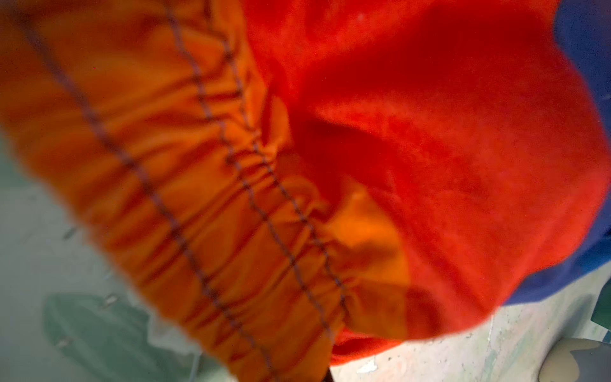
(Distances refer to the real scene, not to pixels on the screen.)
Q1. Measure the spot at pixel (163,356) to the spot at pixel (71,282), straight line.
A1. 1.5 in.

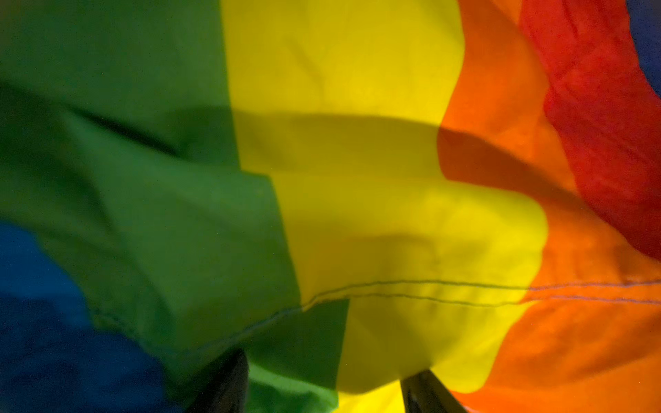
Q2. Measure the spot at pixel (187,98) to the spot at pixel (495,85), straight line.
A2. 4.2 in.

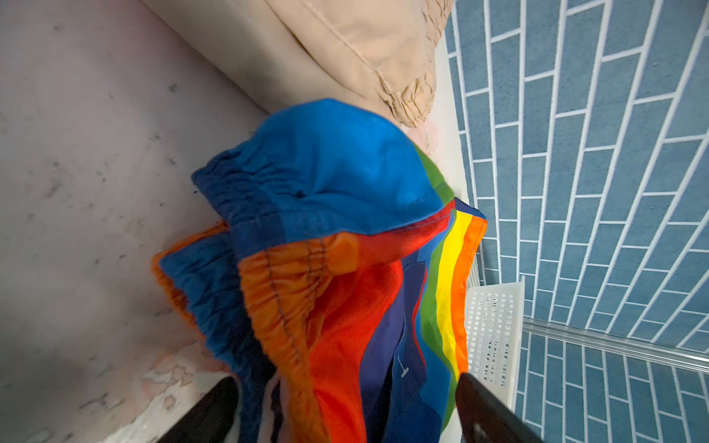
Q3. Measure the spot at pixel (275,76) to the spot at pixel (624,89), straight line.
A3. 18.4 in.

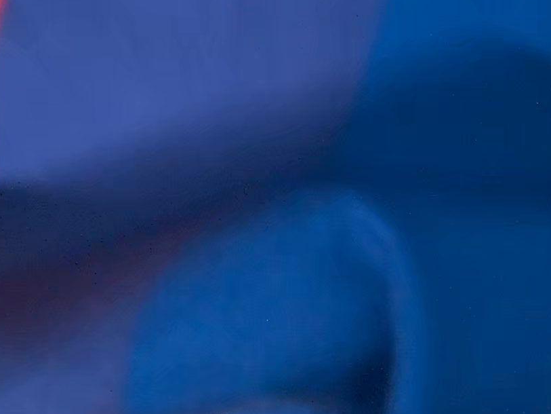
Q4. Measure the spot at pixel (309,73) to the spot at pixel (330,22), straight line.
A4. 0.4 in.

